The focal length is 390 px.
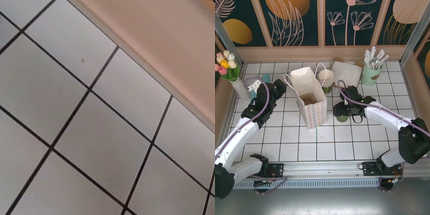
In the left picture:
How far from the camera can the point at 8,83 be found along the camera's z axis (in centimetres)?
39.1

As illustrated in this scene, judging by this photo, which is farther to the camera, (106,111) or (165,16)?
(165,16)

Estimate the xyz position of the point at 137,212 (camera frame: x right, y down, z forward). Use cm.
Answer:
(3.2, 11.2, 40.6)

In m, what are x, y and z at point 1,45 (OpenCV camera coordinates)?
(-0.111, -0.064, 0.410)

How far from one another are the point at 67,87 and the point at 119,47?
0.123 m

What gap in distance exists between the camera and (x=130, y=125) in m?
0.464

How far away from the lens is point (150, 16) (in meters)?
0.526

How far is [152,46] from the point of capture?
55.1cm

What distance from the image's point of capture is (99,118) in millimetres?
441

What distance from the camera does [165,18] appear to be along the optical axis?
52.1 cm

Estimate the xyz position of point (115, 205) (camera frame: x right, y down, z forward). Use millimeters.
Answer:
(8, 101, 393)

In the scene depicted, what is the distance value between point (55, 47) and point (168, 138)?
17.9cm

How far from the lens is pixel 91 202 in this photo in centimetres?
37.8

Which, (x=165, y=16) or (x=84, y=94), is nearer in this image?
(x=84, y=94)

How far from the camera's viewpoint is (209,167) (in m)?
0.513

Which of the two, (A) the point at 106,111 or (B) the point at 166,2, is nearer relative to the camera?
(A) the point at 106,111

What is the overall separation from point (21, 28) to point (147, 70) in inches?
7.27

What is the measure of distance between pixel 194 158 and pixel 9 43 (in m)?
0.270

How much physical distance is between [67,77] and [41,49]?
0.136ft

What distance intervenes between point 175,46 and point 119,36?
77mm

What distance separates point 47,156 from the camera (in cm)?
37.5
